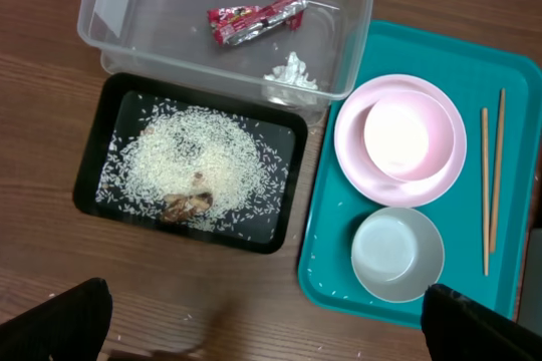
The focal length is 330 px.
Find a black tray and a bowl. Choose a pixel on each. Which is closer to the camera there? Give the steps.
Black tray: pixel (85, 159), depth ≈ 40.8 cm
Bowl: pixel (397, 254), depth ≈ 45.0 cm
Depths: 40.8 < 45.0
Answer: black tray
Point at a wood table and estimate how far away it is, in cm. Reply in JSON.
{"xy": [26, 250], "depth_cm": 42.9}
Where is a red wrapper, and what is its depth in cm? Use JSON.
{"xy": [255, 20], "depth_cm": 42.3}
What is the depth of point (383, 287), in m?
0.431
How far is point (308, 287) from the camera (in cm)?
43.6
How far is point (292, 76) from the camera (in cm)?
42.3
